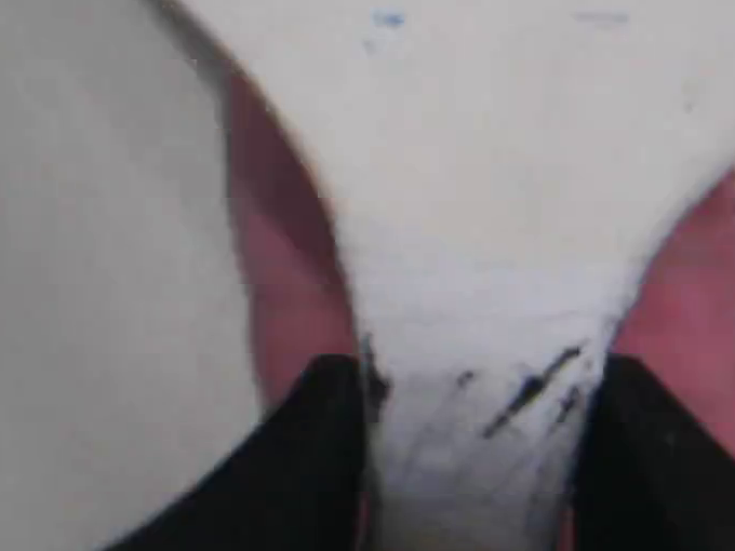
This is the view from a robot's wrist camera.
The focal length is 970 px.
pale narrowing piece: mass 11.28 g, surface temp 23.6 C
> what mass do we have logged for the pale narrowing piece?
The pale narrowing piece is logged at 11.28 g.
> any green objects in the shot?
no, none visible
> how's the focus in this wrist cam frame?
soft and blurry
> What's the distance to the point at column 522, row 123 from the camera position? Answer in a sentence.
I'd estimate 9.3 cm.
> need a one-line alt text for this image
A blurry close-up of a pale, scuffed piece that narrows between two dark shapes, with pinkish-red areas behind it.
